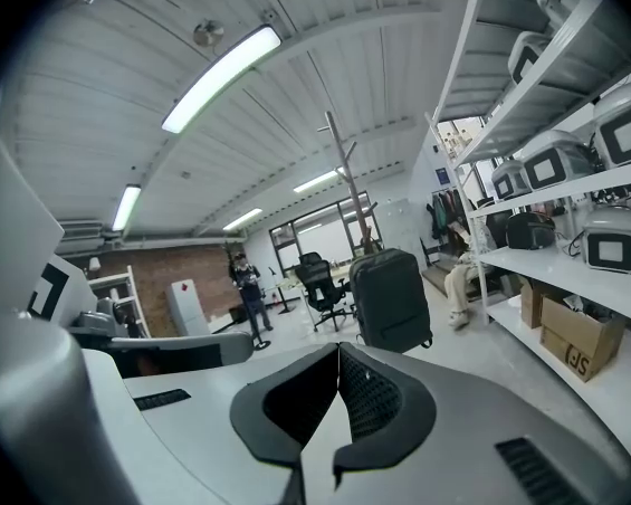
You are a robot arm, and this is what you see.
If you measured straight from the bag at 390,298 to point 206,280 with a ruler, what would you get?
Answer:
16.9 ft
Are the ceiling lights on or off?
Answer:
The ceiling lights are on.
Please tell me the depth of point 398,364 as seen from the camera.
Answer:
0.2 ft
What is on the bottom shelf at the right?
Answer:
There are cardboard boxes on the bottom shelf at the right.
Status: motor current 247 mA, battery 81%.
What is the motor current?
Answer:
The motor current is 247 mA.
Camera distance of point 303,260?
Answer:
7.6 ft
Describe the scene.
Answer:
This is a wide-angle view of a bright indoor workspace with a white ribbed ceiling and a brick-coloured wall section. A dark gripper is in the foreground, with a dark upright case or bag and an office chair beyond it. White shelves holding grey-and-white devices and cardboard boxes stand on the right, and a person stands in the background on the left.
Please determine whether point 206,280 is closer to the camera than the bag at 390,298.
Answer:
No
